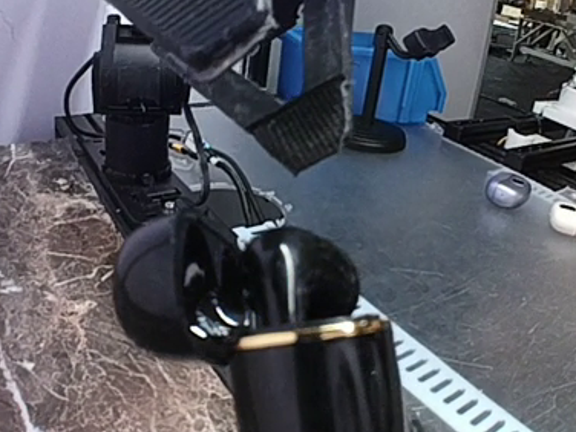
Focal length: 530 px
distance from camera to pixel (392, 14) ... 1102 mm
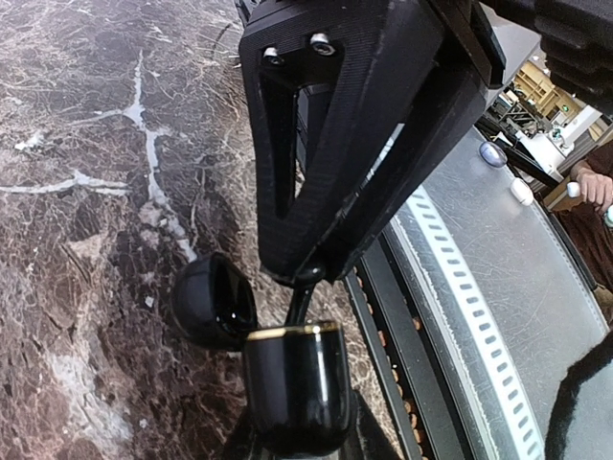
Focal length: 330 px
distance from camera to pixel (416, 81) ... 68 mm
